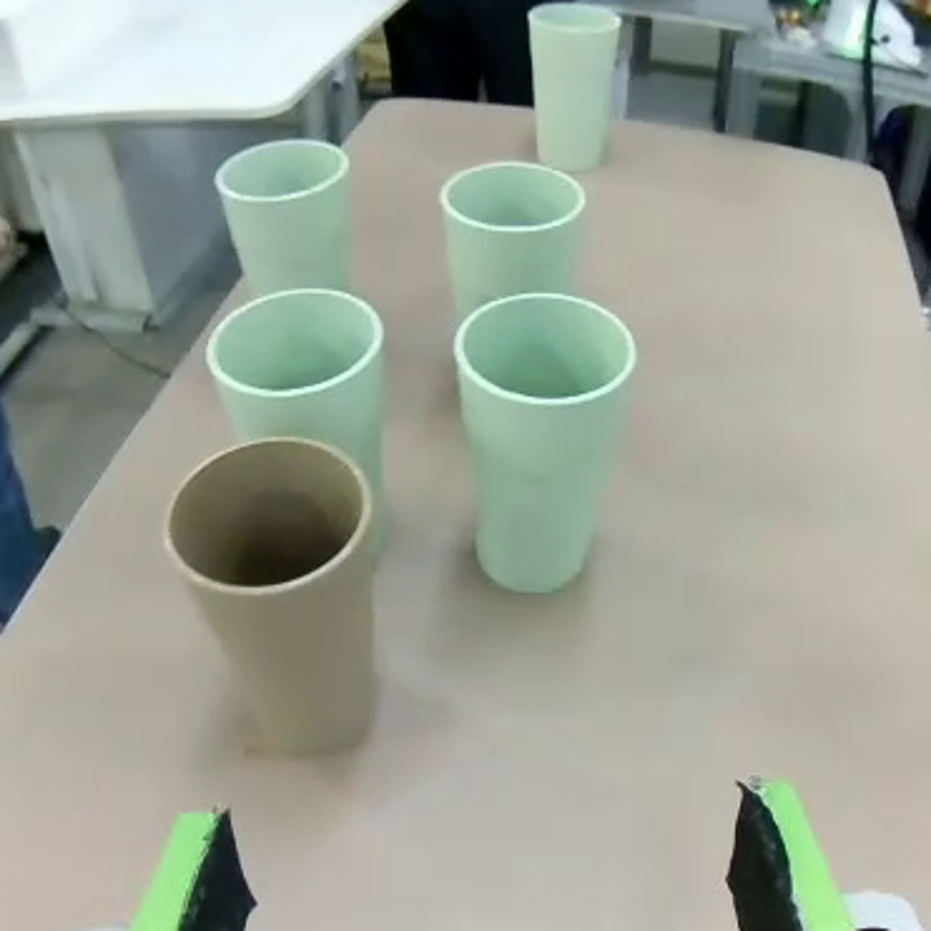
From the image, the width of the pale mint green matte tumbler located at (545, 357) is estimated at 8 cm.
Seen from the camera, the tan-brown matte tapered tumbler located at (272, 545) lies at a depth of 44 cm.
